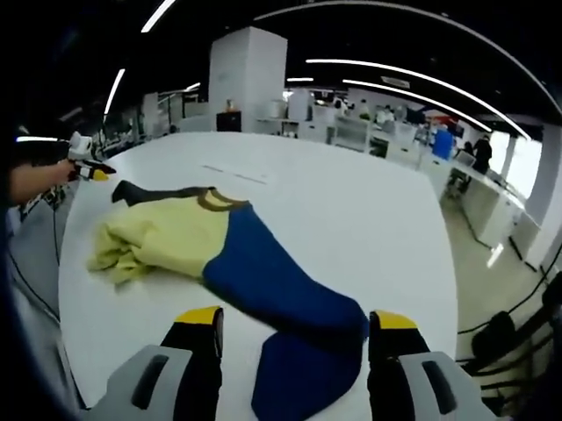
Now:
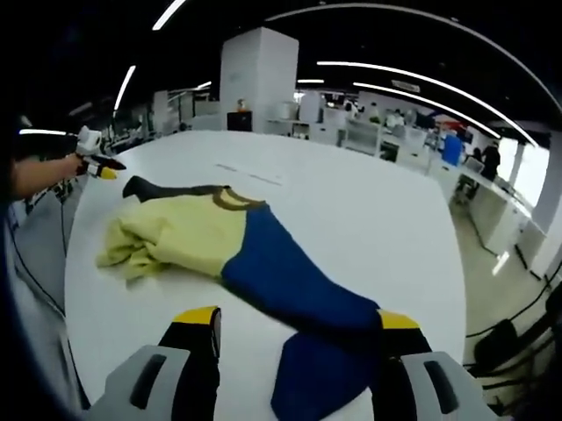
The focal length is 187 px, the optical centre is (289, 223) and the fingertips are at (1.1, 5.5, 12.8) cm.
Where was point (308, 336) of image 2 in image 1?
[288, 335]
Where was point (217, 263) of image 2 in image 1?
[198, 264]
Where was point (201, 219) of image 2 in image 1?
[186, 221]
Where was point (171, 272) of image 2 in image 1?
[156, 274]
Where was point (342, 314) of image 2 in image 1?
[321, 313]
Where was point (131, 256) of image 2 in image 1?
[118, 260]
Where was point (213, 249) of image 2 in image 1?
[197, 250]
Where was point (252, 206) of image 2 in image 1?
[235, 206]
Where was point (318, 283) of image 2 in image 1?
[298, 282]
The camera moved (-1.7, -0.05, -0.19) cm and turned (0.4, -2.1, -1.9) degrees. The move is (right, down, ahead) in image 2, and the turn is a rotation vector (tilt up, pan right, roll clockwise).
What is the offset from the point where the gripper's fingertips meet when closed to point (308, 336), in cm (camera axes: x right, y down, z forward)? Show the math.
In image 1: (288, 335)
Lens distortion: too large to triangulate
Depth ≈ 15.1 cm
Right of the camera ≈ 1.8 cm
Down from the camera ≈ 10.6 cm
Offset = (right, down, depth) − fingertips = (1.8, 10.6, 15.1) − (1.1, 5.5, 12.8) = (0.7, 5.1, 2.3) cm
Would closing now pinch that exact spot? no
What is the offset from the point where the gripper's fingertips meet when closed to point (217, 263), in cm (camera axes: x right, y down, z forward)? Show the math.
In image 1: (198, 264)
Lens distortion: too large to triangulate
Depth ≈ 20.5 cm
Right of the camera ≈ -8.5 cm
Down from the camera ≈ 4.7 cm
Offset = (right, down, depth) − fingertips = (-8.5, 4.7, 20.5) − (1.1, 5.5, 12.8) = (-9.6, -0.8, 7.7) cm
Would closing now pinch that exact spot? no
